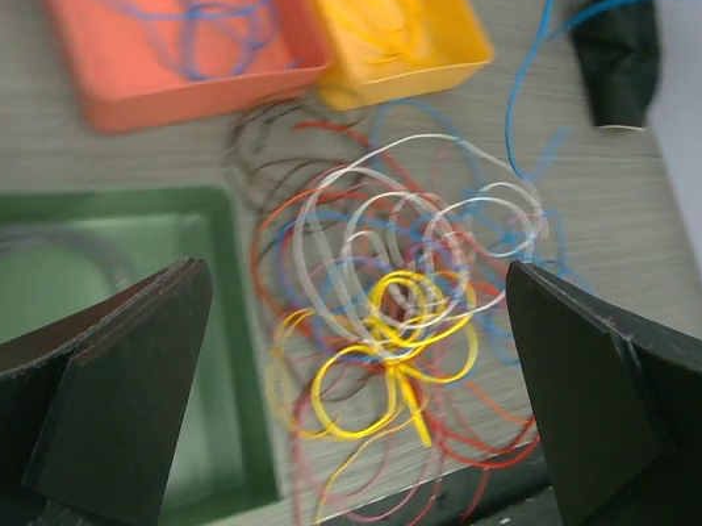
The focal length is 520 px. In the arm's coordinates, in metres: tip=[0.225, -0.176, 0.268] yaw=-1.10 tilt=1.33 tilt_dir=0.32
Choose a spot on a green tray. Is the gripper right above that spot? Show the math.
Green tray: pixel (224, 467)
Going straight down, the gripper lands at: (174, 368)
Error right in the image ≈ 0.041 m
Error up in the image ≈ -0.061 m
Image right, in the arm's axes = (cos(yaw), sin(yaw)) = (cos(-1.10), sin(-1.10)) = (0.454, -0.891)
Image up, in the arm's axes = (-sin(yaw), cos(yaw)) = (0.891, 0.454)
Move = error right × image right + error up × image up = 0.041 × (0.454, -0.891) + (-0.061) × (0.891, 0.454) = (-0.036, -0.064) m
New position = tip + move = (0.225, -0.176) + (-0.036, -0.064) = (0.189, -0.240) m
Length of the move = √((-0.036)² + (-0.064)²) = 0.073 m
Lined up (within 0.02 m)? 0.073 ≥ 0.02, so no
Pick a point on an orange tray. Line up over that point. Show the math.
Orange tray: pixel (115, 75)
Going straight down, the gripper lands at: (174, 368)
Error right in the image ≈ -0.072 m
Error up in the image ≈ 0.204 m
Image right, in the arm's axes = (cos(yaw), sin(yaw)) = (cos(-1.10), sin(-1.10)) = (0.454, -0.891)
Image up, in the arm's axes = (-sin(yaw), cos(yaw)) = (0.891, 0.454)
Move = error right × image right + error up × image up = -0.072 × (0.454, -0.891) + 0.204 × (0.891, 0.454) = (0.149, 0.157) m
New position = tip + move = (0.225, -0.176) + (0.149, 0.157) = (0.374, -0.019) m
Length of the move = √(0.149² + 0.157²) = 0.216 m
Lined up before the move (within 0.02 m)? 0.216 ≥ 0.02, so no
